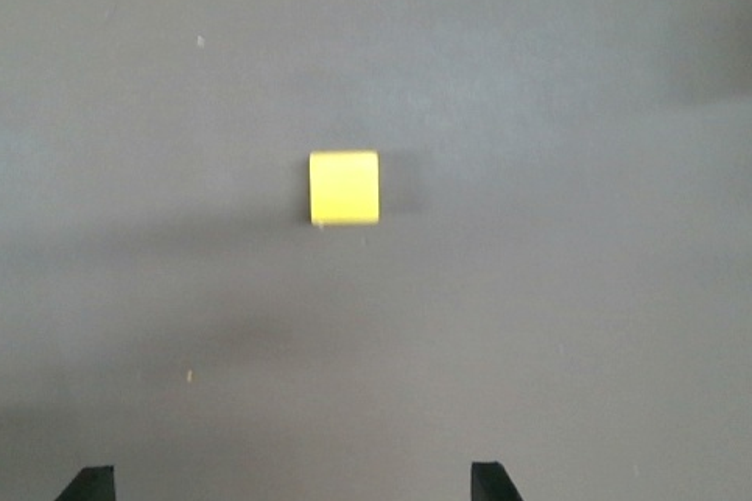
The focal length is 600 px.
### what's the in-plane offset to the yellow block @ (344,187) from the tool tip's line
Use centimeters.
2.1 cm to the right / 7.7 cm up

### How much does the wrist need to advance for the fingertips to be even with the yellow block @ (344,187)? Use centimeters.
around 28.4 cm

